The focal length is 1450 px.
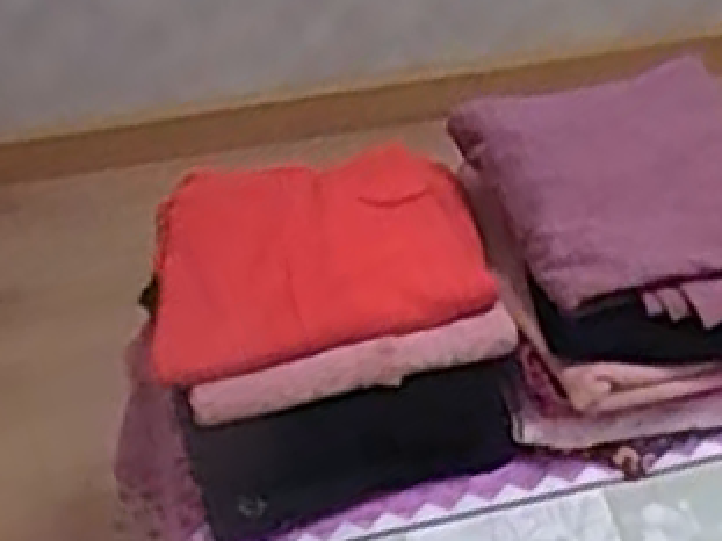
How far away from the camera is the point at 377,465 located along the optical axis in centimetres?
102.1

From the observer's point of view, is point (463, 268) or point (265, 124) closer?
point (463, 268)

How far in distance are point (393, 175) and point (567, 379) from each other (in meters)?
0.23

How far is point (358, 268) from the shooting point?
1.00 m

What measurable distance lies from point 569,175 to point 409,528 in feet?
0.90

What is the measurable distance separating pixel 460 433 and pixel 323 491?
0.342 feet

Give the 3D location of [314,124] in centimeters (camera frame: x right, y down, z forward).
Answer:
(-7.1, -22.4, 220.7)

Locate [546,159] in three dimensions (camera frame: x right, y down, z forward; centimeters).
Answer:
(13.3, -8.0, 103.5)

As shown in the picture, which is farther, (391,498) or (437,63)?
(437,63)

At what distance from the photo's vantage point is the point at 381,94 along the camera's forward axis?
7.100ft

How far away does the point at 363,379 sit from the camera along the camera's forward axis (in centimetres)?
98.2

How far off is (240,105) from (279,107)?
0.06m

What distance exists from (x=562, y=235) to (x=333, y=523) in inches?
10.11

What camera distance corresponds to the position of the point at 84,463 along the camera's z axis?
1625 mm

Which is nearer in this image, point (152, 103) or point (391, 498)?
point (391, 498)

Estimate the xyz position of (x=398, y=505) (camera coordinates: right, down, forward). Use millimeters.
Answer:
(26, 165, 1032)

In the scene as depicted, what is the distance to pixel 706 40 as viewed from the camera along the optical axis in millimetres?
2198

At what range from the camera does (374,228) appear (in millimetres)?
1041

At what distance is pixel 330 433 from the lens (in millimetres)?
1000

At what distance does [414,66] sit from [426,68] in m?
0.02

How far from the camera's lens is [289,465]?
1.01 metres
